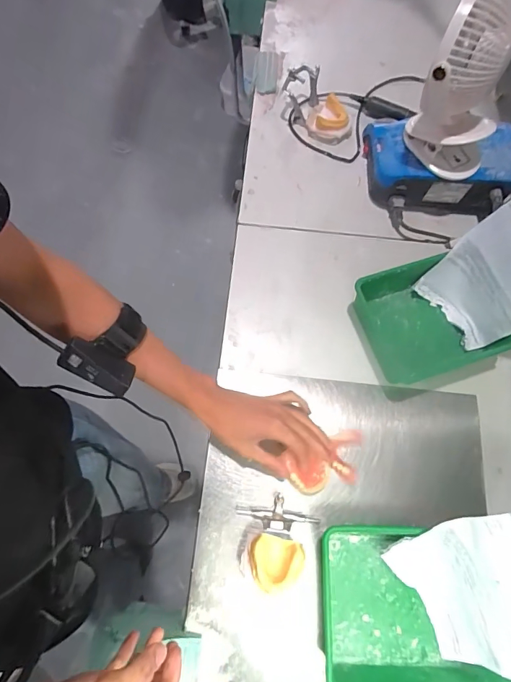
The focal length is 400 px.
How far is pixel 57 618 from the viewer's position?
1.475 feet

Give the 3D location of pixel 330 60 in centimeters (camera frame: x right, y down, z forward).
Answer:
(15.0, -56.3, 79.0)

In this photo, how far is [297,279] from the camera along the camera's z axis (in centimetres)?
61.9

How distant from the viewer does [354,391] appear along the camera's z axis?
564 millimetres

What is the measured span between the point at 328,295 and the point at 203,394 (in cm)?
26.3

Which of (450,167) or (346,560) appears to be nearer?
(346,560)

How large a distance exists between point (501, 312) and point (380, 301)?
15.6cm

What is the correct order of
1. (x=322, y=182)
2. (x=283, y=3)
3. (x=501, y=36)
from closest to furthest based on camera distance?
(x=501, y=36) < (x=322, y=182) < (x=283, y=3)

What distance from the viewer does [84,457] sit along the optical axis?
506 mm

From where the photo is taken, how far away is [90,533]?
49.1 centimetres

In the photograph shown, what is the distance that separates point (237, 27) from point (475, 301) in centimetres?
80.2

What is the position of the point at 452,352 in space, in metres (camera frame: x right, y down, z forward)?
(0.285, 0.016, 0.585)

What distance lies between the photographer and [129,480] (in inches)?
28.09

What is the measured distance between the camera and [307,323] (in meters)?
0.599

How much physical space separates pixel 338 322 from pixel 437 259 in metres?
0.163

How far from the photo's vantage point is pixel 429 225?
66.8 cm

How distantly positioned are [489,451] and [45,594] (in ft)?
1.846

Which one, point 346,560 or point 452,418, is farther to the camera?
point 452,418

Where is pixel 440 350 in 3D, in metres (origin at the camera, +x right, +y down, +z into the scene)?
(0.269, 0.012, 0.588)

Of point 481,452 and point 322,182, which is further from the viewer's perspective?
point 322,182

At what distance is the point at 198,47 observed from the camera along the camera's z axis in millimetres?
2010

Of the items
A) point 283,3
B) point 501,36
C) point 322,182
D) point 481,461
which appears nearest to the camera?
point 501,36

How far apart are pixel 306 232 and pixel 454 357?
28.9cm
